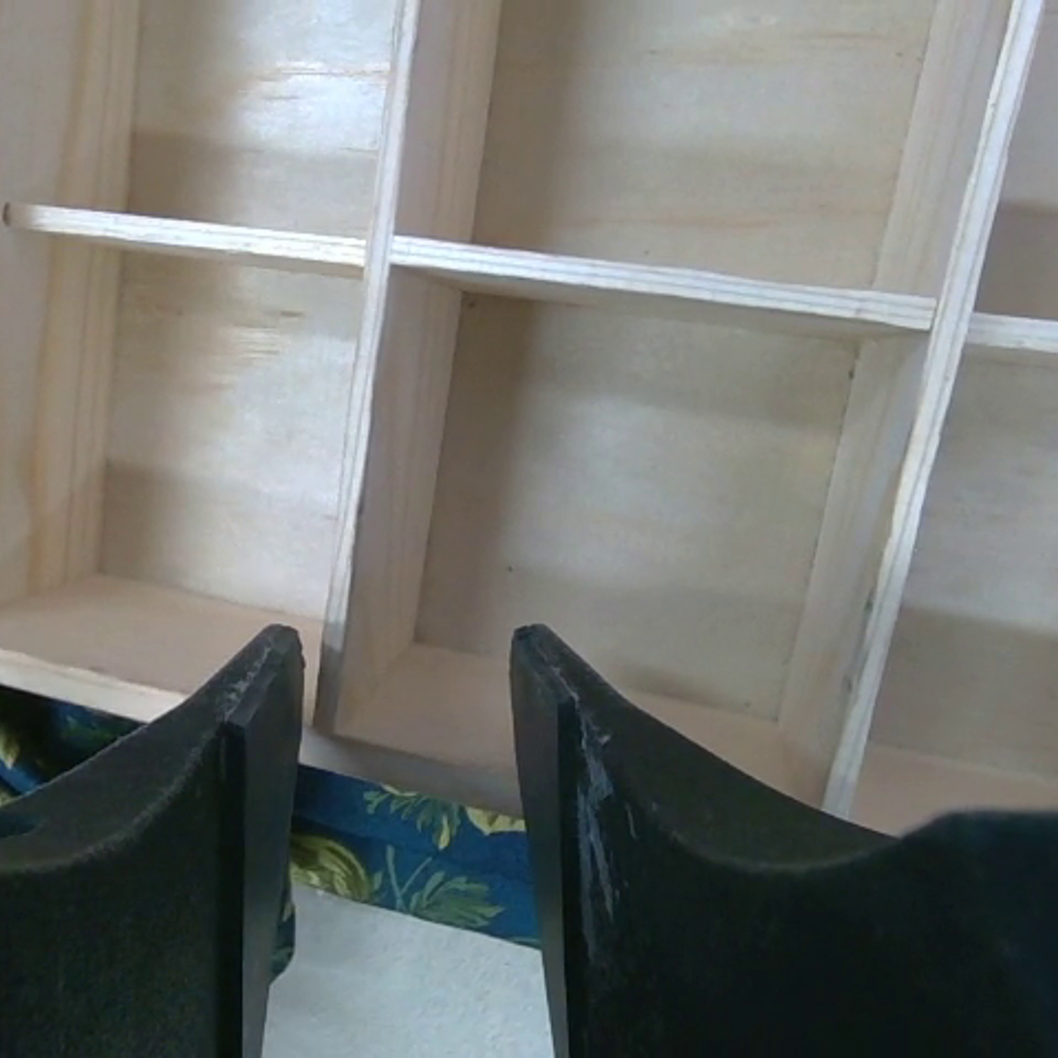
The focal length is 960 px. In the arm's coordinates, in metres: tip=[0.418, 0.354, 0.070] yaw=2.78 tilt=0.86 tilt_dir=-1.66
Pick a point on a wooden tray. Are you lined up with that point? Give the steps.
Wooden tray: at (406, 325)
Going straight down, the gripper lands at: (472, 604)
Error right in the image ≈ -0.002 m
Error up in the image ≈ 0.050 m
Image right, in the arm's axes = (cos(yaw), sin(yaw)) = (cos(2.78), sin(2.78)) = (-0.935, 0.354)
Image up, in the arm's axes = (-sin(yaw), cos(yaw)) = (-0.354, -0.935)
Move = error right × image right + error up × image up = -0.002 × (-0.935, 0.354) + 0.050 × (-0.354, -0.935) = (-0.016, -0.047) m
Target = tip + move = (0.418, 0.354) + (-0.016, -0.047) = (0.402, 0.307) m
Length of the move = √((-0.016)² + (-0.047)²) = 0.050 m
Lined up (within 0.02 m)? 0.050 ≥ 0.02, so no
